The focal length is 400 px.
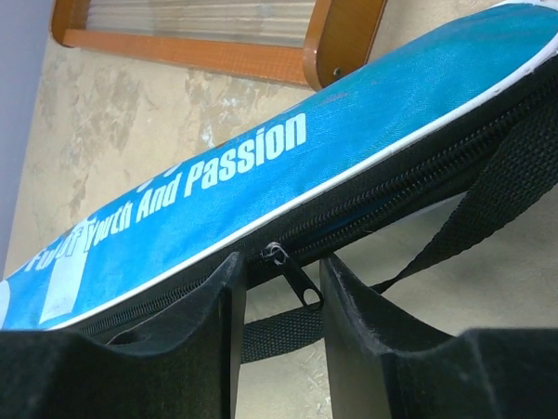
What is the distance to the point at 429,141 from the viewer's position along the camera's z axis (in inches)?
4.71

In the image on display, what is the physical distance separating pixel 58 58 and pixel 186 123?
40.3 centimetres

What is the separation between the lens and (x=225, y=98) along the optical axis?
0.317 metres

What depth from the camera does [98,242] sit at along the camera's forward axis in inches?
8.38

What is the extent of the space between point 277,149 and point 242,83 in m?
0.162

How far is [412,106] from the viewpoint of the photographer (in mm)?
127

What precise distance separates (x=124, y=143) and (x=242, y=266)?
347mm

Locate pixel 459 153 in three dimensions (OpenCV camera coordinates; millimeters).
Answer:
(54, -17, 120)

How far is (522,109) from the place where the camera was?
114 mm

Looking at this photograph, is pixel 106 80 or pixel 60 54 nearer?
pixel 106 80

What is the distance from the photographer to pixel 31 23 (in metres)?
0.688

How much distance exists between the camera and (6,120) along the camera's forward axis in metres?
0.715

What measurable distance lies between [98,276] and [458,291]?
169 millimetres

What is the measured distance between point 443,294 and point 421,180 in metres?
0.083

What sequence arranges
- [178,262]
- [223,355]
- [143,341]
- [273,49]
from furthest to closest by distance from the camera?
[273,49], [178,262], [223,355], [143,341]

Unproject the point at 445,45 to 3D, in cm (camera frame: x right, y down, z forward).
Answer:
(5.6, -5.5, 13.5)

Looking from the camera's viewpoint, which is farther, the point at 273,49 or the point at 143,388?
the point at 273,49

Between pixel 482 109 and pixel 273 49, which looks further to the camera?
pixel 273 49

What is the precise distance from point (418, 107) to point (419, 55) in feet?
0.084

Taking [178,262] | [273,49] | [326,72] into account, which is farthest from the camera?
[273,49]

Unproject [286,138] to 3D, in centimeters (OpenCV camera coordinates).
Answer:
(0.3, -2.8, 15.9)

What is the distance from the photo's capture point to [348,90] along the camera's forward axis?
0.498ft

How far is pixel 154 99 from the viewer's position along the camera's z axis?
39.8 centimetres
